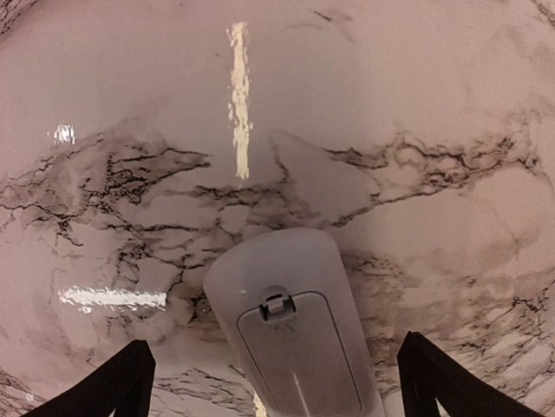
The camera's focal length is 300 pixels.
The photo places pixel (x=245, y=156) at a depth of 10 centimetres.
From the lens, the battery cover at (x=299, y=360) is about 9 centimetres away.
The depth of the remote control at (x=290, y=261) is 9 centimetres.
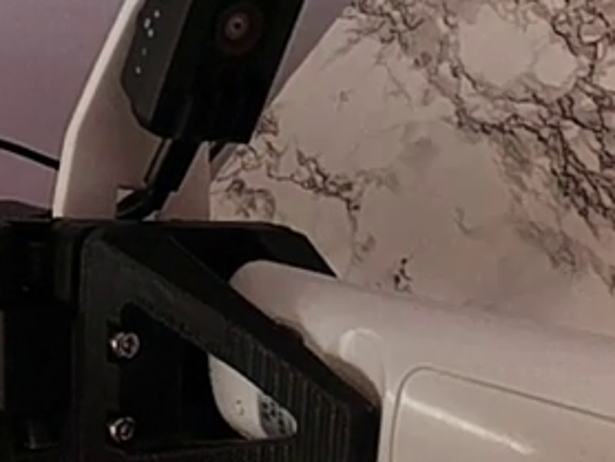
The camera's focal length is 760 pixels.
The photo places pixel (x=94, y=434) at a depth of 18 centimetres.
From the lens, the remote control at (x=558, y=434) is about 11 centimetres away.
The depth of pixel (x=372, y=85) is 50 centimetres.
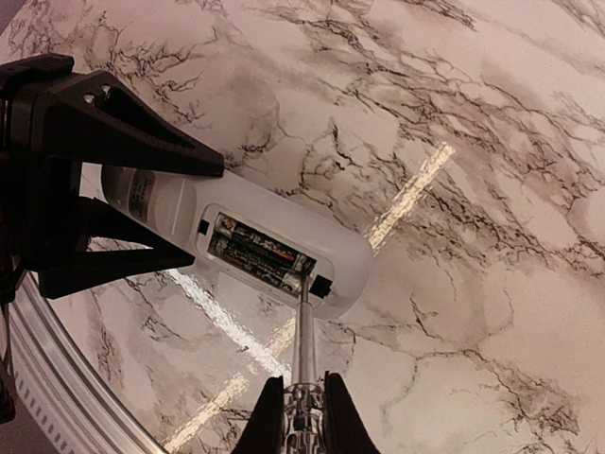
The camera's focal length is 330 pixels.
The photo places the thin grey stick at (x=303, y=340) at a depth of 10 centimetres.
From the lens, pixel (x=264, y=353) is about 19 centimetres away.
The depth of pixel (x=118, y=227) is 16 centimetres.
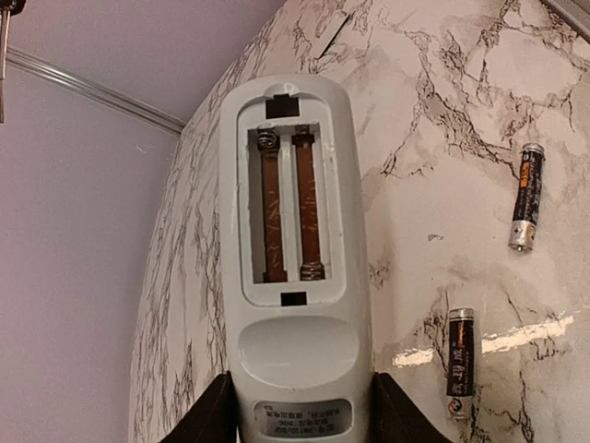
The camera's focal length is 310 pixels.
The photo places the white remote control at (x=295, y=249) at a depth of 9 centimetres.
From the lens, pixel (x=83, y=269) is about 53 centimetres away.
The depth of pixel (x=447, y=98) is 14 centimetres.
